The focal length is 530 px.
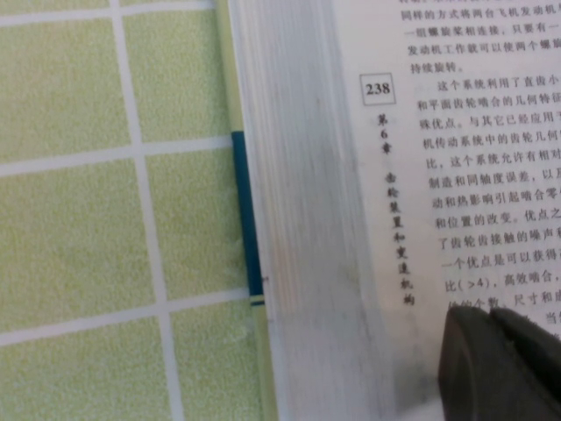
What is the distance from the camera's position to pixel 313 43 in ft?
0.519

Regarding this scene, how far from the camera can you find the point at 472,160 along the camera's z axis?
0.149 m

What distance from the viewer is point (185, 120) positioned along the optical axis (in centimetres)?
15.6

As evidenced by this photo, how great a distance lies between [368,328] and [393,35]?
0.281 ft

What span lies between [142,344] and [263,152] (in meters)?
0.062

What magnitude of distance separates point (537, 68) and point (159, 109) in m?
0.112

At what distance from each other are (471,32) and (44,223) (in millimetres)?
134

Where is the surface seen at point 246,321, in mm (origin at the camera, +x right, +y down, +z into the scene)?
(-8, 28, 143)

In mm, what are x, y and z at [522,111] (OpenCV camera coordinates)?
(70, -30, 153)

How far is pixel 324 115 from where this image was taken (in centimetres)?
15.2

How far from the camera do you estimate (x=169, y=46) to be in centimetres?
16.2

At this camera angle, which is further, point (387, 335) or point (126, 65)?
point (126, 65)

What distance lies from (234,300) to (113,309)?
1.24 inches

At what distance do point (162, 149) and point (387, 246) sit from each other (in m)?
0.069

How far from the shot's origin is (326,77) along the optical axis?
0.155 m

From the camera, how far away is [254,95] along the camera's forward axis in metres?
0.158

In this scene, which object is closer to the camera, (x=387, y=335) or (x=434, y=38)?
(x=387, y=335)

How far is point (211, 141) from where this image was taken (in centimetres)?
15.6

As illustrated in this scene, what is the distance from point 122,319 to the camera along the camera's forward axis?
13.9cm

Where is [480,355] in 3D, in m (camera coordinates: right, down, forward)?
(0.034, 0.023, 0.090)
